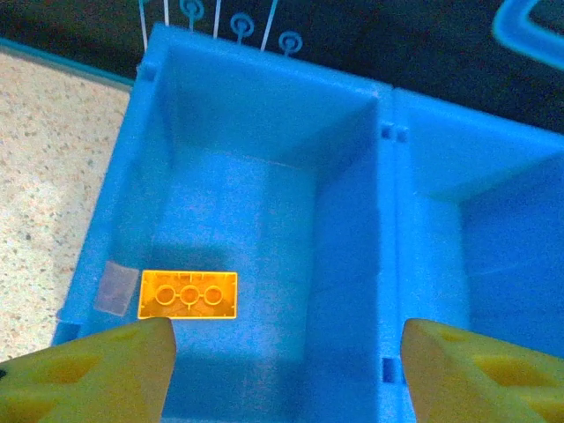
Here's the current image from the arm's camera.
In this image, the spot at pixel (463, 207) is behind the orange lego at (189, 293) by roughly 102 mm.
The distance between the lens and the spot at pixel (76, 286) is 141 mm.
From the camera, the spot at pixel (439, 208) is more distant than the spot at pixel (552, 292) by 96 mm.
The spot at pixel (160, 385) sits 85 mm from the camera.
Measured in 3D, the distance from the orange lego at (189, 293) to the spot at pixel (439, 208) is 249 mm.
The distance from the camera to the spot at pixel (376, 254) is 185 mm.
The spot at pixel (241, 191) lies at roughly 291 mm from the camera.
